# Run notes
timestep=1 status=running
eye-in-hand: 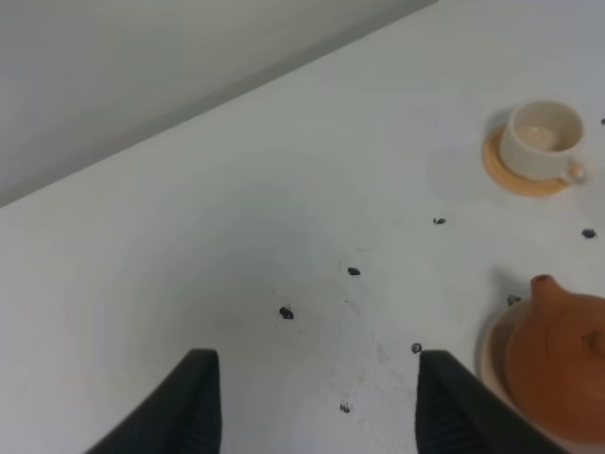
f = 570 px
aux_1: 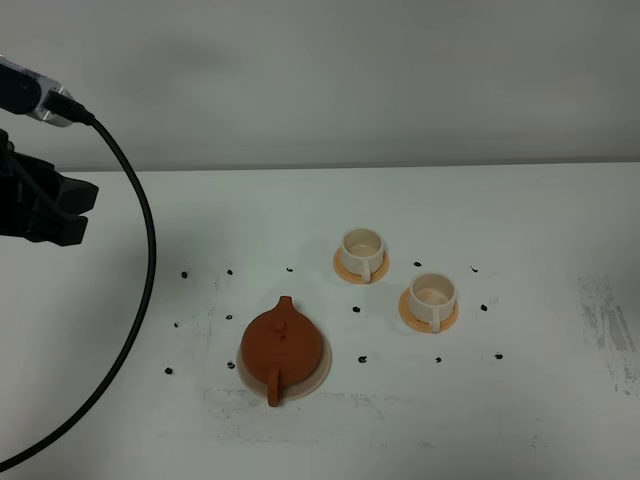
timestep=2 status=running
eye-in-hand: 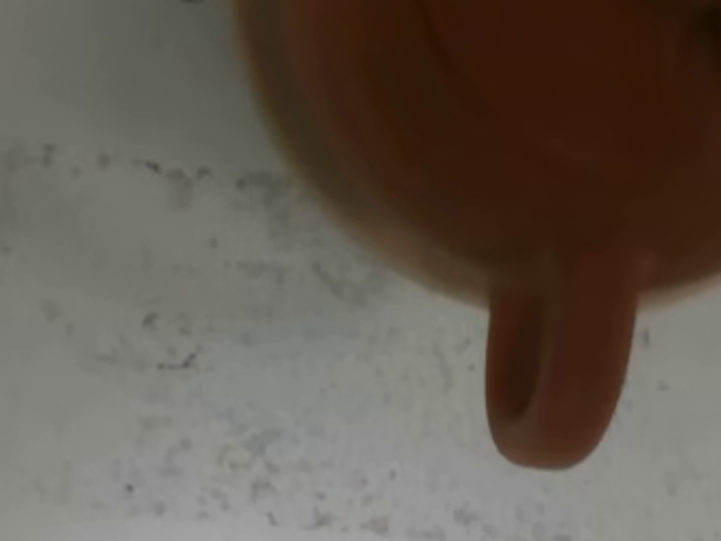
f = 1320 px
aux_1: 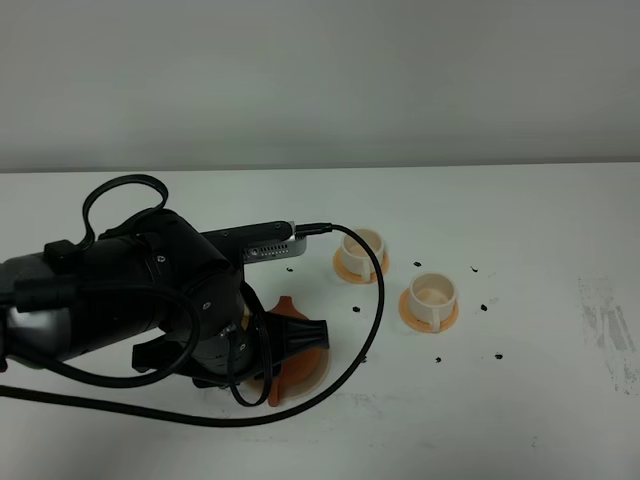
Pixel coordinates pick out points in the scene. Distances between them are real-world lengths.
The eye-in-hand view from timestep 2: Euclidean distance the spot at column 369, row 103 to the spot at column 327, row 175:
2.0 inches
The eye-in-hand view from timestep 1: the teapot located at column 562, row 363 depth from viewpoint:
12.9 inches
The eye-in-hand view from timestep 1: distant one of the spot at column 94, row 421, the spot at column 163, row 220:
The spot at column 163, row 220
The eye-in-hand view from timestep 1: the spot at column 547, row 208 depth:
16.9 inches
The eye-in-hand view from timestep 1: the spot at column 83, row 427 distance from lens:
15.8 inches
